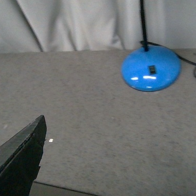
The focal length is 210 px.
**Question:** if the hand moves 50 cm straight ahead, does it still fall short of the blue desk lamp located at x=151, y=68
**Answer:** no

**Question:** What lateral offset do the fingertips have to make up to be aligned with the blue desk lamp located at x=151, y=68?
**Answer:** right: 3.3 in

